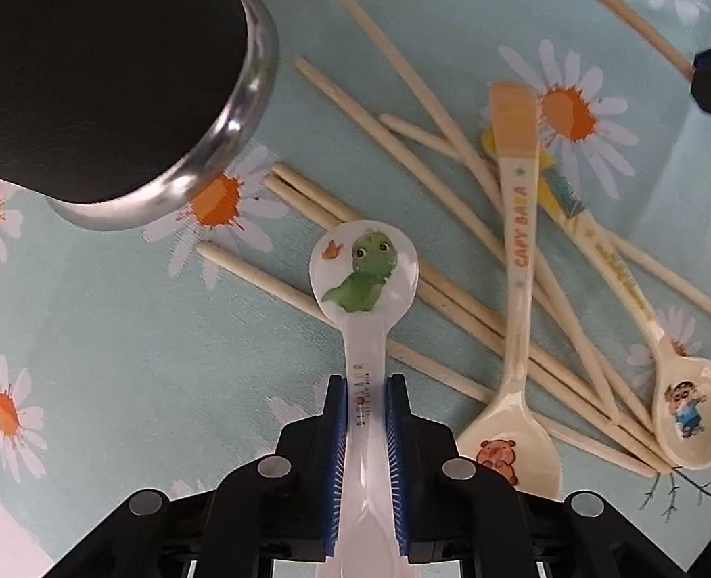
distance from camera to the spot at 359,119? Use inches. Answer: Looks like 5.4 in.
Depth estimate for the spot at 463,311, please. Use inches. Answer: Its depth is about 5.2 in.
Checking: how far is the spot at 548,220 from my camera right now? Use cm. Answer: 13.3 cm, roughly.
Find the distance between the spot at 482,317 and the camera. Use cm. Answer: The camera is 13.2 cm from the spot at 482,317.
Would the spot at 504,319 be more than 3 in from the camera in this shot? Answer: yep
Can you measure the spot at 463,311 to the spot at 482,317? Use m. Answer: That's roughly 0.007 m.
